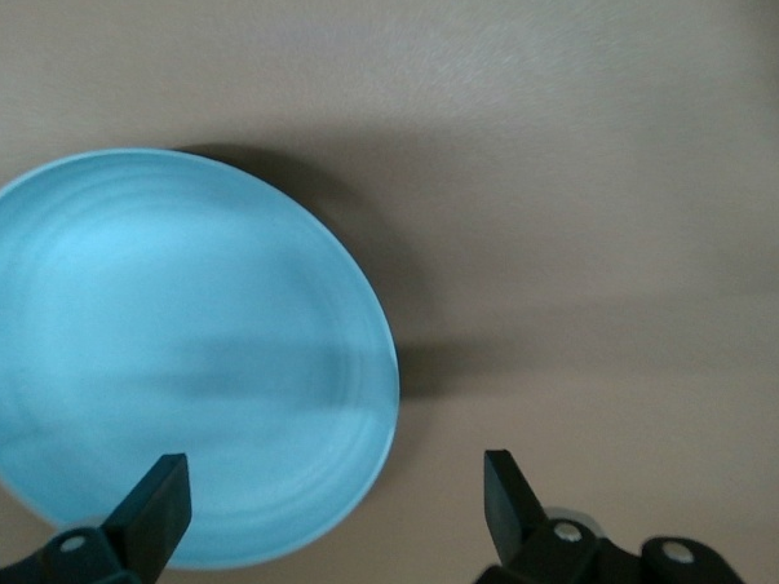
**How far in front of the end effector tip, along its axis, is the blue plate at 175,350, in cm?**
7.3 cm

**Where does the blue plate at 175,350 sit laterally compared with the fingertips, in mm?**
80 mm left

